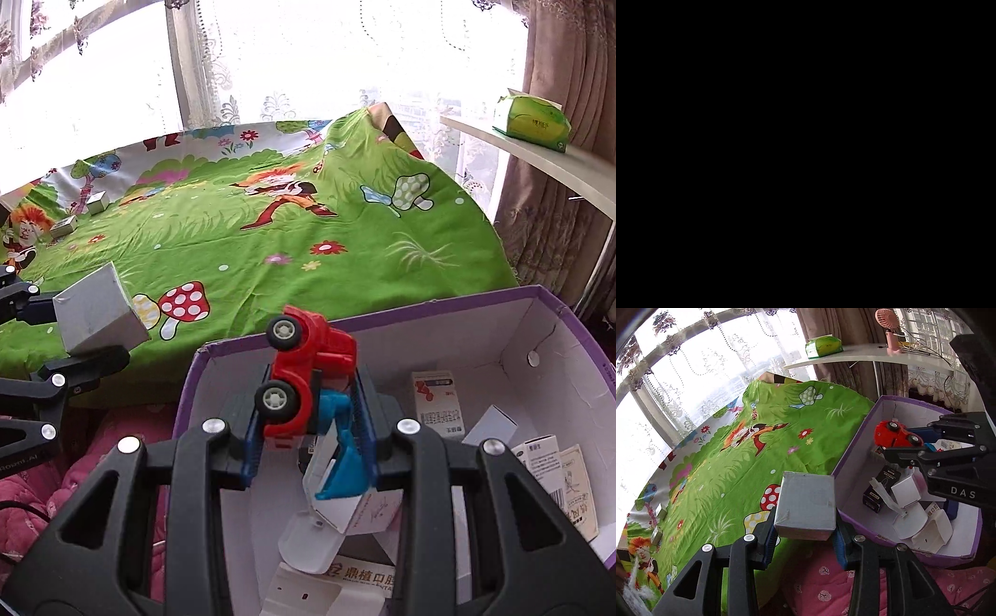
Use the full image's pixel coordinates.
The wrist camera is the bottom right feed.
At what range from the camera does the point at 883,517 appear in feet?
0.760

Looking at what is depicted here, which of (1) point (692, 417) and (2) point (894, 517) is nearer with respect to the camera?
(2) point (894, 517)

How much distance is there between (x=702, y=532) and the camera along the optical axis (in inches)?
8.87

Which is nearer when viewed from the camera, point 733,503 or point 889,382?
point 733,503

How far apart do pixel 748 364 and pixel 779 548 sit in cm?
78.2

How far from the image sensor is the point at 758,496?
236 millimetres

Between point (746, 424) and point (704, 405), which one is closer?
point (746, 424)

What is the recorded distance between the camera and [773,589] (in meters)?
0.158

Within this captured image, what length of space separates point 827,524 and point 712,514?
0.263 metres

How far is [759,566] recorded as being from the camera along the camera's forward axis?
0.206 ft

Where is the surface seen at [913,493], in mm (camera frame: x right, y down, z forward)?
(168, 34, 176)

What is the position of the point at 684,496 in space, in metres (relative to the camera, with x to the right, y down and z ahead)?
(-0.383, 0.078, 0.351)

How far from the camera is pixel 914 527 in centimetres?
17.8

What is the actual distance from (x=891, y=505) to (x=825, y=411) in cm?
23.4

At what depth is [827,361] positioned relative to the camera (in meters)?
0.408

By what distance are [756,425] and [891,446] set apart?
1.309 ft

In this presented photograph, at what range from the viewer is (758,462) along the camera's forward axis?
0.294 m
